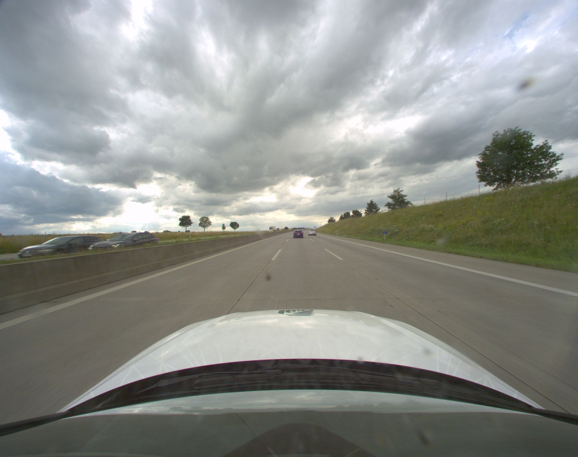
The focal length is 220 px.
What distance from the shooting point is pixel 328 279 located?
21.3 ft

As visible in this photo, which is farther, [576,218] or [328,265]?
[576,218]

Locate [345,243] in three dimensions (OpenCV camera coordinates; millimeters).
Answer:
(5225, 1618, 21706)

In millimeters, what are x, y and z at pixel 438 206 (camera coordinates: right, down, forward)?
(20109, -2759, 29785)

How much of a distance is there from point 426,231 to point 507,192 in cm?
842

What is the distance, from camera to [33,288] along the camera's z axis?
4.64 m

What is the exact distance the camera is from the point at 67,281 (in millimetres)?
5367

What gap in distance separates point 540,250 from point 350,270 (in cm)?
1108

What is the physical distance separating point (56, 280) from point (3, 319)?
1396 mm

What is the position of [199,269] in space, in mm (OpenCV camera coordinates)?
(-3750, 1641, 8615)

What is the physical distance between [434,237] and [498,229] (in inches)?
213

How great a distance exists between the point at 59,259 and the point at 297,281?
19.6 feet

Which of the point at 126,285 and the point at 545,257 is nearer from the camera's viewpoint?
the point at 126,285

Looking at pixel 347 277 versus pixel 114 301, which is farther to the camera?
pixel 347 277

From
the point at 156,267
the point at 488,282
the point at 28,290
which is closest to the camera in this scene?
the point at 28,290

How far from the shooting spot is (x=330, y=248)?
54.8 ft

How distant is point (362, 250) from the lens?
1445 cm

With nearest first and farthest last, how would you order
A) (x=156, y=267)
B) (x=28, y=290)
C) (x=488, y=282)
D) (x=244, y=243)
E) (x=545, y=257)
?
(x=28, y=290) → (x=488, y=282) → (x=156, y=267) → (x=545, y=257) → (x=244, y=243)

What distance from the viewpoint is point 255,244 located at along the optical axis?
22339mm

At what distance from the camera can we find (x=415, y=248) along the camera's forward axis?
15.4 meters

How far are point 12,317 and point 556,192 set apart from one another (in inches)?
1075

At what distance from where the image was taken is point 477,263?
343 inches

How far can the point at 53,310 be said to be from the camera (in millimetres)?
4282
